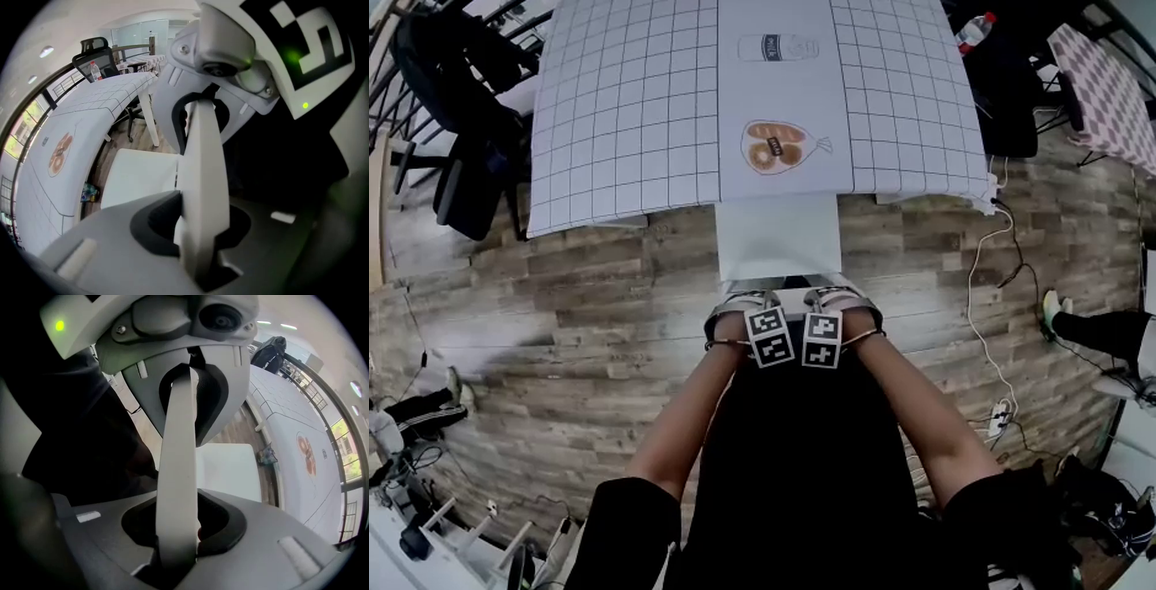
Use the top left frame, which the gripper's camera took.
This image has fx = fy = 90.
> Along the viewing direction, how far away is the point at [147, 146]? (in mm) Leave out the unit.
967
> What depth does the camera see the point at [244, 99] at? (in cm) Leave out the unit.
6.5
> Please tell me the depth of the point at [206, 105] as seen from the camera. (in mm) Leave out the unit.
92
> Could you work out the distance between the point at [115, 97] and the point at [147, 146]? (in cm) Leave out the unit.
77.9
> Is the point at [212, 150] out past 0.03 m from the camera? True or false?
True.
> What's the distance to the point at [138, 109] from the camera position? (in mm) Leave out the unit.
1079
